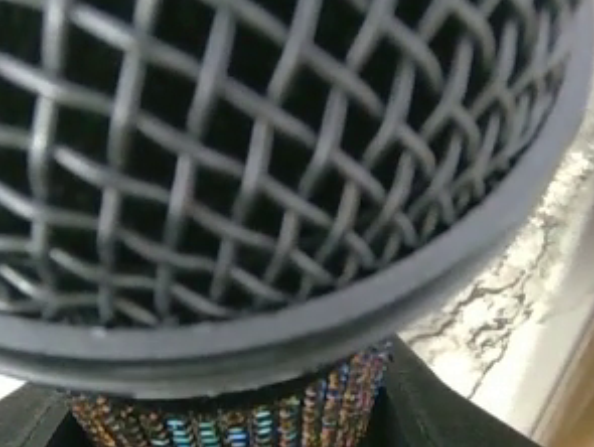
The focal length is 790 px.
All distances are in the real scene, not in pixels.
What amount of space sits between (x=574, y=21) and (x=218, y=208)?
0.108 ft

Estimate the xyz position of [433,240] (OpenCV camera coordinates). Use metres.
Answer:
(0.011, 0.001, 0.062)

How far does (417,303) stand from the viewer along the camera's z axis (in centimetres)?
6.2

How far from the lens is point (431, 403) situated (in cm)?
9.8

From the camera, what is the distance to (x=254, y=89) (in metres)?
0.050

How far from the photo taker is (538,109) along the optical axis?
0.063 m

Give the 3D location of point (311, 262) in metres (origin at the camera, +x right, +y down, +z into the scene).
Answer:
(0.001, 0.003, 0.057)

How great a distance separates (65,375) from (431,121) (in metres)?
0.033

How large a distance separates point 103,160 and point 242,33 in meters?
0.012

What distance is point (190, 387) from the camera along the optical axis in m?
0.060

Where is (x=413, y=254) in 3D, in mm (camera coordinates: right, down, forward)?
(9, 2, 61)

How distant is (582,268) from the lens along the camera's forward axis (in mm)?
149

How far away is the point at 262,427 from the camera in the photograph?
0.283 ft

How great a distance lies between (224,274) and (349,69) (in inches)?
0.65

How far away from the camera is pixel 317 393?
8.5cm

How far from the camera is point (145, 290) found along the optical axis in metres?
0.055
